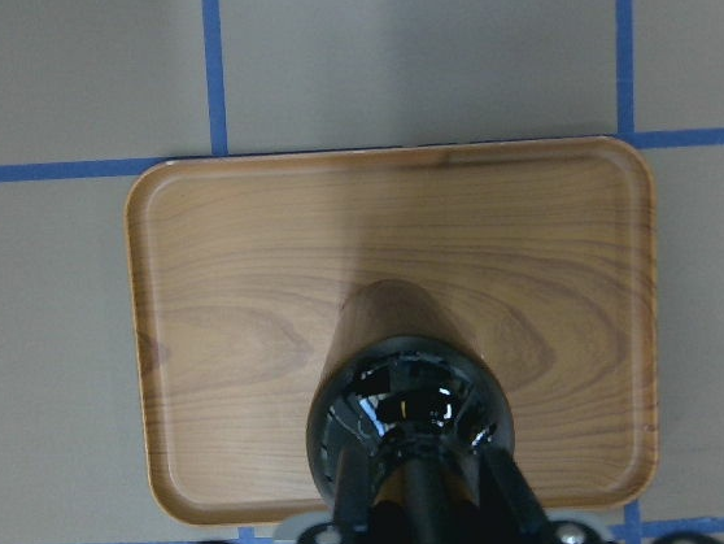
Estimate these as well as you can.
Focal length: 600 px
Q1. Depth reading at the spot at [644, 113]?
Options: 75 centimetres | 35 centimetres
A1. 35 centimetres

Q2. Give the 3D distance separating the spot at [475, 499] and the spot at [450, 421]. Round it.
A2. 4 centimetres.

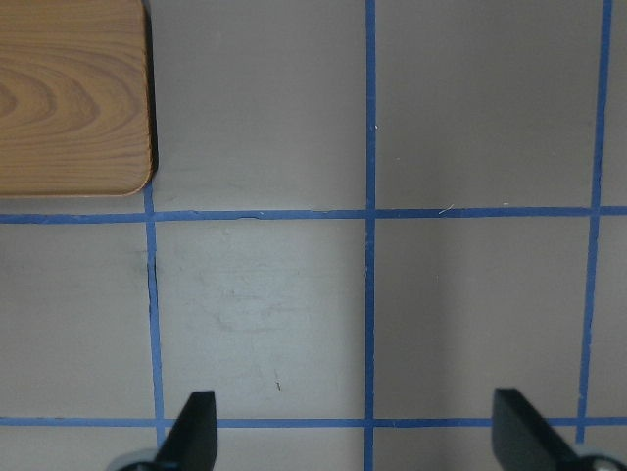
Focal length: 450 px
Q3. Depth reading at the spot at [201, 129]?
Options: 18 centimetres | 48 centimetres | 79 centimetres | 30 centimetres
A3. 48 centimetres

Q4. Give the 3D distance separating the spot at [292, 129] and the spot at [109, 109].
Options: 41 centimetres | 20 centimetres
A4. 20 centimetres

